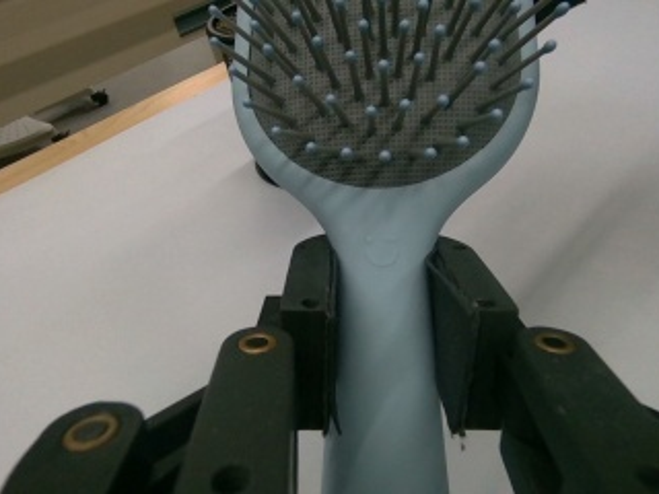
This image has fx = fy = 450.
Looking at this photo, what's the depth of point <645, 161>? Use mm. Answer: 259 mm
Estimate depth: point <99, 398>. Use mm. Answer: 208 mm
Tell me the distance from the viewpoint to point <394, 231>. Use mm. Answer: 86 mm
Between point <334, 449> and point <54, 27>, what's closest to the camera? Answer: Point <334, 449>
